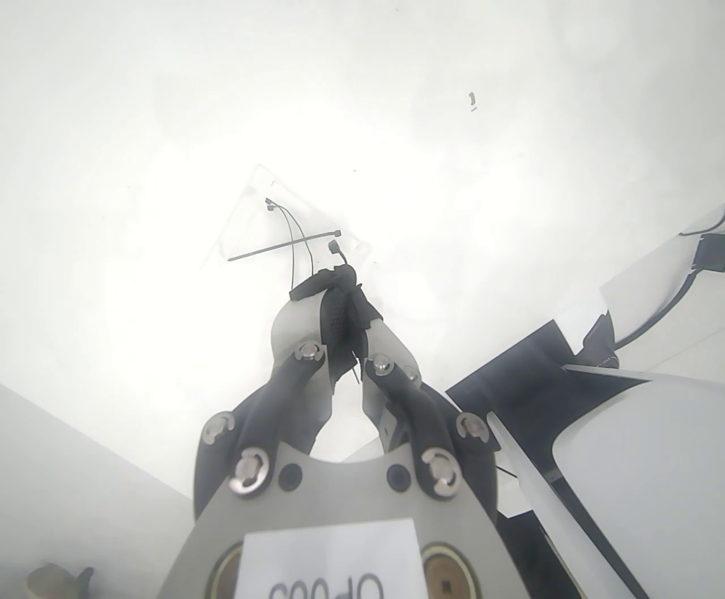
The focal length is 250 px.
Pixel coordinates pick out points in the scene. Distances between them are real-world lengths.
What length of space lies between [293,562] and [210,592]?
0.56 inches

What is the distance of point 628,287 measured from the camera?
3.200 ft

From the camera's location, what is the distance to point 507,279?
23.4 cm

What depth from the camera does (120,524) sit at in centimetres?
132.1

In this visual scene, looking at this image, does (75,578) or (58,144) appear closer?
(58,144)

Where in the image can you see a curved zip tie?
(291, 227)

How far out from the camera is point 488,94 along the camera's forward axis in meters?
0.187

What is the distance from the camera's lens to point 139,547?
138.4cm

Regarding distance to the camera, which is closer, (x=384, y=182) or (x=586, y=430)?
(x=384, y=182)

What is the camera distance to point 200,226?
207mm

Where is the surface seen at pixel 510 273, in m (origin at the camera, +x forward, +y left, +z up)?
(0.232, -0.148, 0.022)

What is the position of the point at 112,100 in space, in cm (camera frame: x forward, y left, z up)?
(17.9, 16.8, 13.9)

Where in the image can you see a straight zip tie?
[257, 253]

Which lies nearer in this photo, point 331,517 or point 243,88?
point 331,517

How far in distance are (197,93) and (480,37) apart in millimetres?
203

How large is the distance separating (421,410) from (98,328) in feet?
0.967

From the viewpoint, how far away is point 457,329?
0.814 feet

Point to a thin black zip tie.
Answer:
(334, 247)

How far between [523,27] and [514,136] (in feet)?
0.218

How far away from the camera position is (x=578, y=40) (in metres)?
0.180

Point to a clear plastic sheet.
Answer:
[249, 210]
